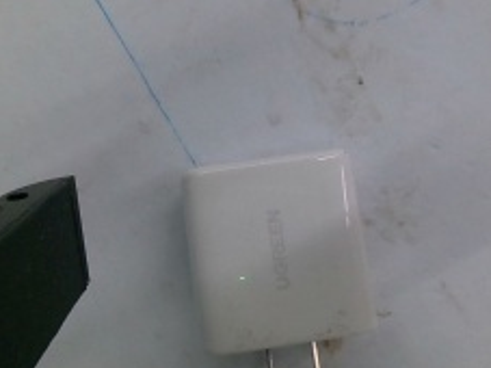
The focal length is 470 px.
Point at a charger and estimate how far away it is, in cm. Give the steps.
Pixel: (271, 211)
Endpoints: (194, 288), (363, 261)
Apparent size = sqrt((363 - 194)**2 + (288 - 261)**2) = 171 px
Physical size ~ 4.4 cm
Depth = focal length * physical size / apparent size = 470 * 4.4 / 171 = 12.1 cm
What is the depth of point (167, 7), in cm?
15.6
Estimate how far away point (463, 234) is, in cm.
14.9
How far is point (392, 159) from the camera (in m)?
0.152
